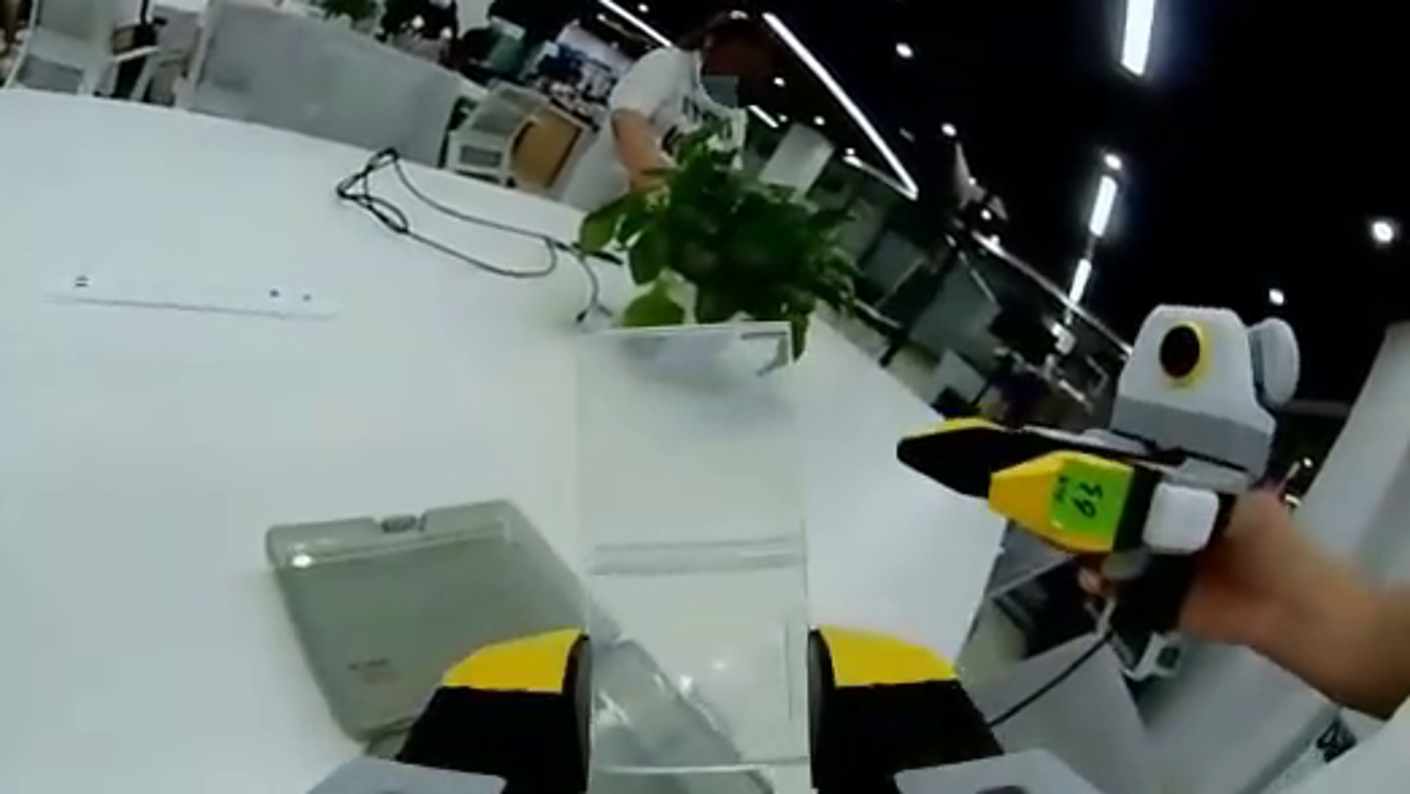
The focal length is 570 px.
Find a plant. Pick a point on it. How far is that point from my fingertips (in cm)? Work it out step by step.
Where the fingertips would meet: pixel (709, 650), depth ≈ 11.6 cm
Plant: pixel (754, 252), depth ≈ 63.6 cm
Forward = object depth − fingertip depth = 63.6 − 11.6 = 52.0 cm
Right of the fingertips ≈ 6.7 cm
Down from the fingertips ≈ -20.9 cm
Distance = √(forward² + right² + down²) = √(52.0² + 6.7² + (-20.9)²) = 56.4 cm
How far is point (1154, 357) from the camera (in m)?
0.190
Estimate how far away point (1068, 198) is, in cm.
398.3
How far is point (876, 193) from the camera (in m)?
5.101
